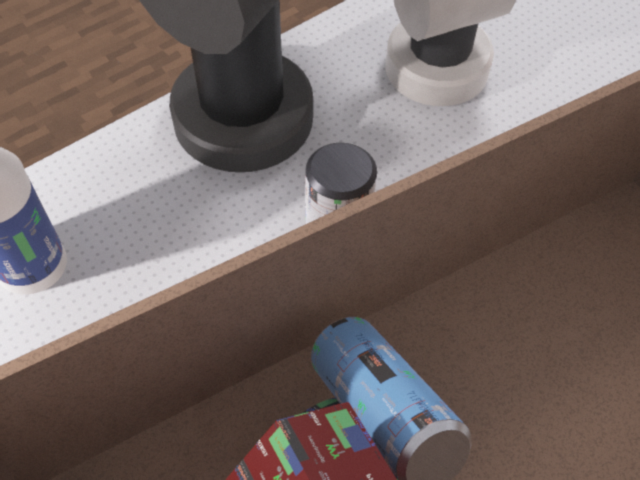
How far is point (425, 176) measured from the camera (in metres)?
0.53

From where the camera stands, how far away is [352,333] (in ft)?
1.80

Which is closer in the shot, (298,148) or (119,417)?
(119,417)

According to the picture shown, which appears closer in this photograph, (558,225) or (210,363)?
(210,363)

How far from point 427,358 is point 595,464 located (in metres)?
0.15

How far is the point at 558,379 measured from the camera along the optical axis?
627mm

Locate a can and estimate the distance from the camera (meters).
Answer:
[391, 402], 0.486 meters

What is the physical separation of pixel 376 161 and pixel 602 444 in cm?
31.9

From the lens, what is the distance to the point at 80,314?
0.66 metres

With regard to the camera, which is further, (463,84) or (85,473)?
(463,84)

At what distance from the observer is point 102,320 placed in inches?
18.34

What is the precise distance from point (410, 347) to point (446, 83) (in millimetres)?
270

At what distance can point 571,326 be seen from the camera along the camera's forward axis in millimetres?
653

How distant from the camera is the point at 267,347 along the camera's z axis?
0.60m

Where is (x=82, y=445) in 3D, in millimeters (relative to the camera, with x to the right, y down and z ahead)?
(-171, 148, 565)

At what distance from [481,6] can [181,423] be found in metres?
0.44

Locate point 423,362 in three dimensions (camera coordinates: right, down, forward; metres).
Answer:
(0.084, 0.099, 0.634)

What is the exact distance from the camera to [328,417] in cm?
45.0
